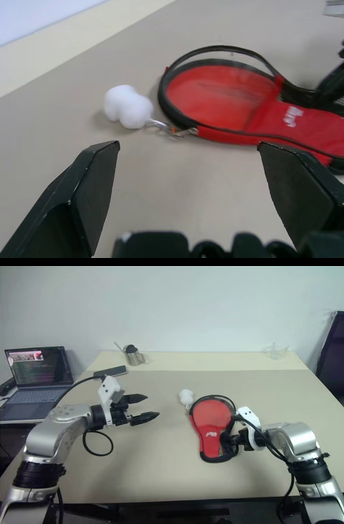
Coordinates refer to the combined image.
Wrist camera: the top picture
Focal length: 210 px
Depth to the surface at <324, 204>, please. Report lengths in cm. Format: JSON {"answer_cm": 6.1}
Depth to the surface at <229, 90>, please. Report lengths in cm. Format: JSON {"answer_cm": 27.7}
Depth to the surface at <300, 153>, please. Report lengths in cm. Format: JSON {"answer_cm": 7.6}
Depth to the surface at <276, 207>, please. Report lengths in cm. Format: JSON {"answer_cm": 8.6}
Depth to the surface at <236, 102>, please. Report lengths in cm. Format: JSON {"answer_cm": 25.9}
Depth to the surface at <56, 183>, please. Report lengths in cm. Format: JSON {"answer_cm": 6.3}
